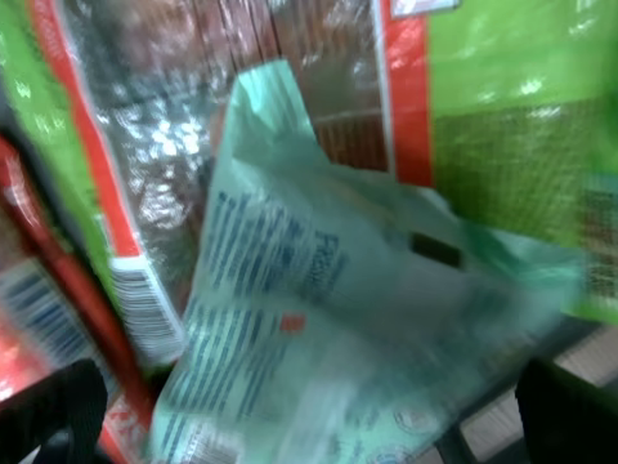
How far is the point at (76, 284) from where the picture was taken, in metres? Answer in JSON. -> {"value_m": 0.125}
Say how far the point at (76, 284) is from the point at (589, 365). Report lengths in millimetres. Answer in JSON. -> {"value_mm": 159}
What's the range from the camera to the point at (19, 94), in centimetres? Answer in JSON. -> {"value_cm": 11.2}
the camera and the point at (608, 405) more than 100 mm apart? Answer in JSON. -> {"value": false}
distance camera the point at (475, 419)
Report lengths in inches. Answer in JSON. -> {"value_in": 5.6}
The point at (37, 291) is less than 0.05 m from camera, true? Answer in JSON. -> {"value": false}
